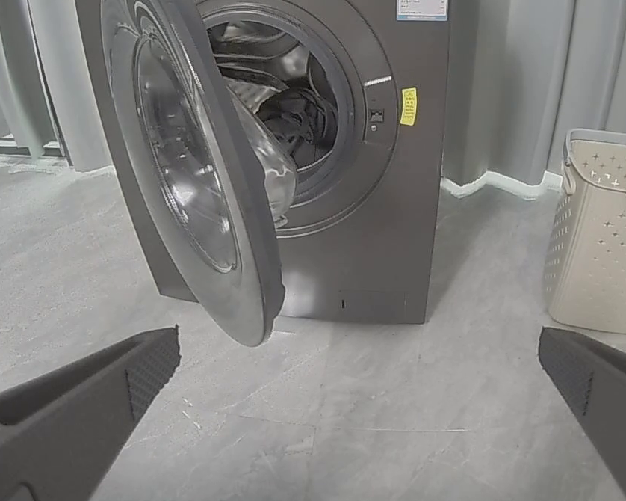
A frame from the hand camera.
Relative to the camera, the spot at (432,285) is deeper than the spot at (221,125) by 0.642 m.
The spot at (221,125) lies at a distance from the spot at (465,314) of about 0.725 m.
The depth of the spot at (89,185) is 1.377 m.
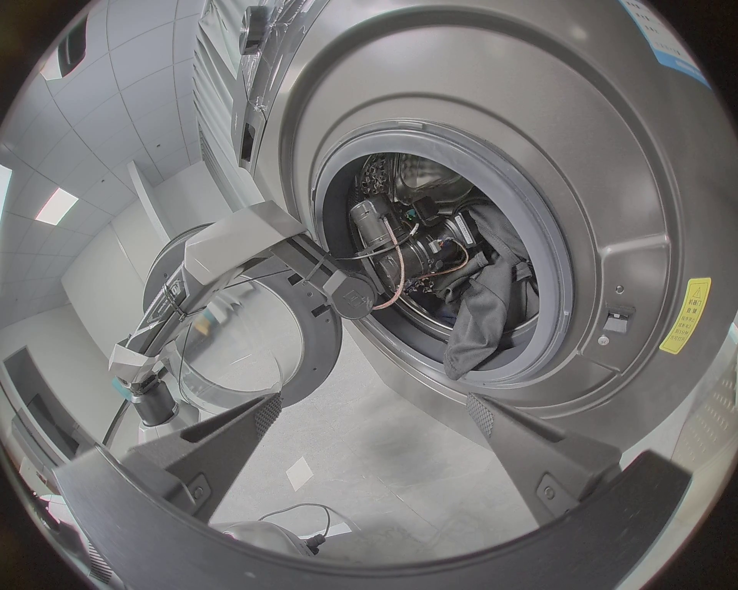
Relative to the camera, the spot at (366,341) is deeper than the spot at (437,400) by 0.100 m.
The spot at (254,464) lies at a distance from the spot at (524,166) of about 1.040 m.
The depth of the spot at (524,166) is 0.077 m.
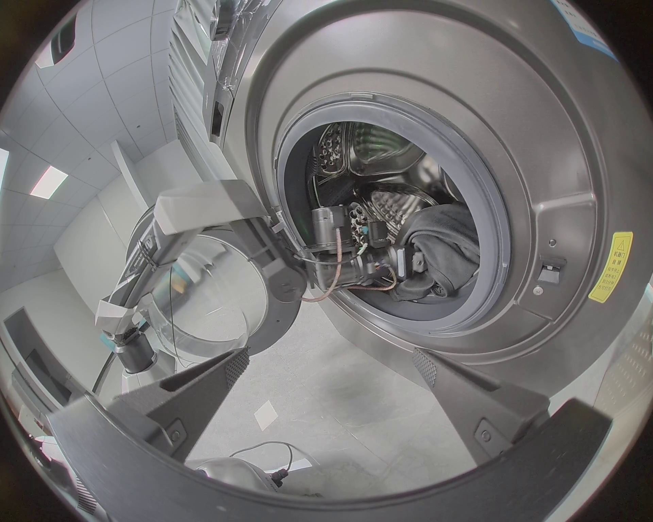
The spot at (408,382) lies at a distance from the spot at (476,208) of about 0.529 m.
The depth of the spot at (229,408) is 0.569 m.
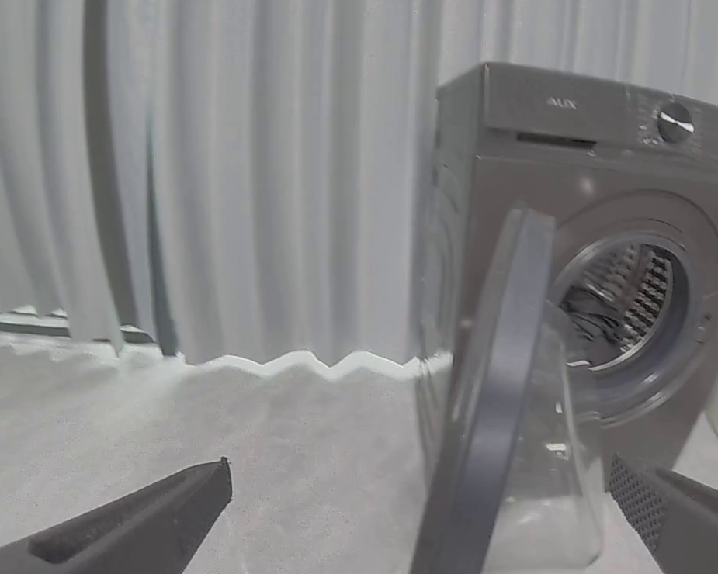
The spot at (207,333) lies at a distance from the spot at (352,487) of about 0.665 m.
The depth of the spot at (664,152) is 0.461 m.
